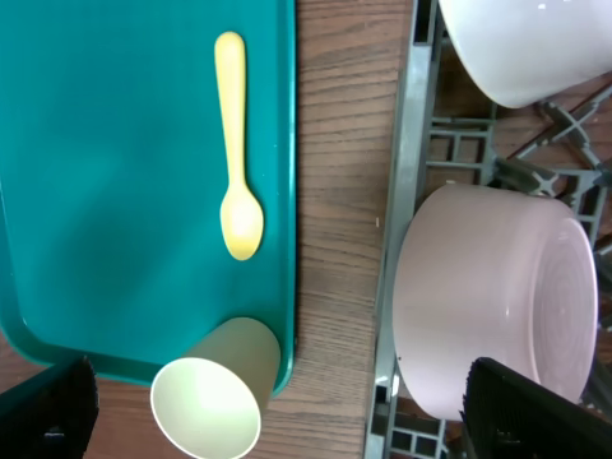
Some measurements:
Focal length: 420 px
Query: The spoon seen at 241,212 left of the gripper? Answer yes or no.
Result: Yes.
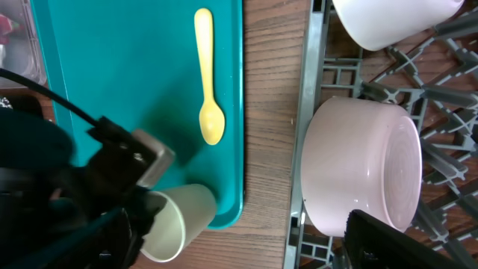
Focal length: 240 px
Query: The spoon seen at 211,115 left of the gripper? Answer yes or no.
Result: Yes.
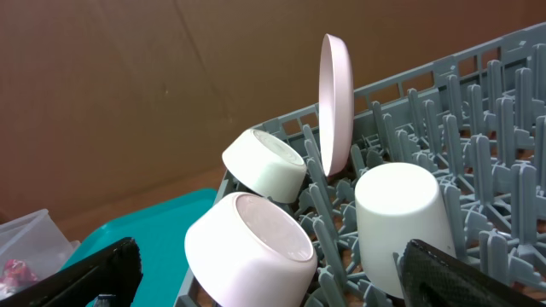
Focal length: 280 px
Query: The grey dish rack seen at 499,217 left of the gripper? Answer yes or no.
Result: No.
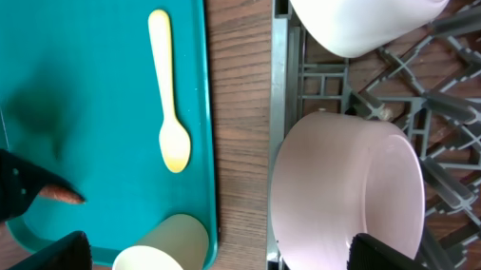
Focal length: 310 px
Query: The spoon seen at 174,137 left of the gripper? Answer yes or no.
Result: Yes.
